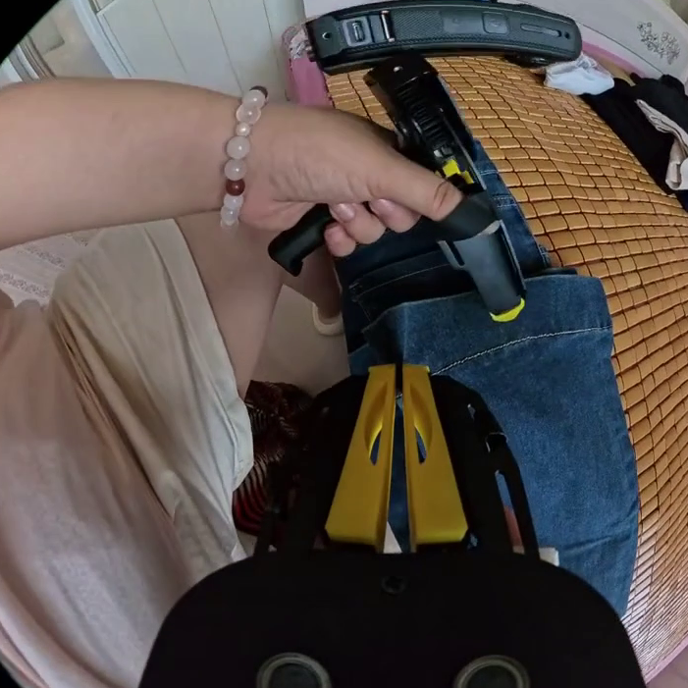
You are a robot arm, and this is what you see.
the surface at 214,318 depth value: 19.0 cm.
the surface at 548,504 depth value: 16.0 cm.
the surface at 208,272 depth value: 19.0 cm.
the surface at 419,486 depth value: 6.3 cm.
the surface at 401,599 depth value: 3.6 cm.
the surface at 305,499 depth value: 6.4 cm.
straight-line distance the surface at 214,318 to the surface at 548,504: 30.6 cm.
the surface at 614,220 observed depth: 22.2 cm.
